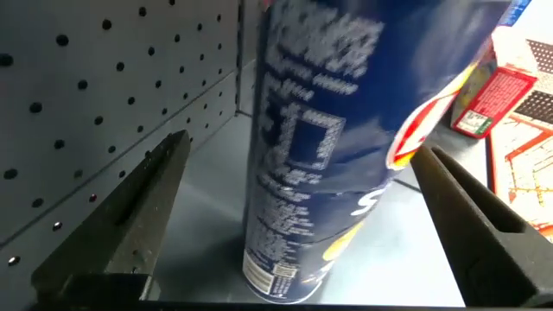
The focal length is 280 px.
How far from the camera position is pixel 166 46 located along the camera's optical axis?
0.194 metres

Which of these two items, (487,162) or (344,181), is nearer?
(344,181)

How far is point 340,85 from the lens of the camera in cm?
7.0

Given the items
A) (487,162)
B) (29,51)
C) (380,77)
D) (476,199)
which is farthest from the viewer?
(487,162)

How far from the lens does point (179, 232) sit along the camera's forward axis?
0.706 feet

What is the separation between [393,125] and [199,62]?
0.644 ft

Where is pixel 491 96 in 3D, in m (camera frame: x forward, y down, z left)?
(0.310, -0.070, -0.239)

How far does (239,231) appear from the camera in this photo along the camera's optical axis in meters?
0.225

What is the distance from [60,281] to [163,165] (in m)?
0.047

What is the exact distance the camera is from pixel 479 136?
0.342 meters

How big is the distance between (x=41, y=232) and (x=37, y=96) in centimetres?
8.1

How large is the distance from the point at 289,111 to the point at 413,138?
1.49 inches

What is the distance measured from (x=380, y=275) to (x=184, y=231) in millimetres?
153

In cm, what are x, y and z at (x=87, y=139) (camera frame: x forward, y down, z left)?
(16.5, -1.2, 11.1)

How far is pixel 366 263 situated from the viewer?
8.52 inches

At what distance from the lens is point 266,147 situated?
97 mm

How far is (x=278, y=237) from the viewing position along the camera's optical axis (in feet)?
0.412

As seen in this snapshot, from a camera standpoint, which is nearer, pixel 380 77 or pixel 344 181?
pixel 380 77

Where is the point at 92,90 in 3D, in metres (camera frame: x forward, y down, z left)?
(0.156, -0.038, 0.102)

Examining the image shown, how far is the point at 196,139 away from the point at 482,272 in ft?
0.807

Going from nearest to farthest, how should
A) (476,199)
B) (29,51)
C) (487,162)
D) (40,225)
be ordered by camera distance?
(476,199)
(29,51)
(40,225)
(487,162)

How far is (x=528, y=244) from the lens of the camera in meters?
0.072

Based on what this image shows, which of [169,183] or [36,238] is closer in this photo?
[169,183]
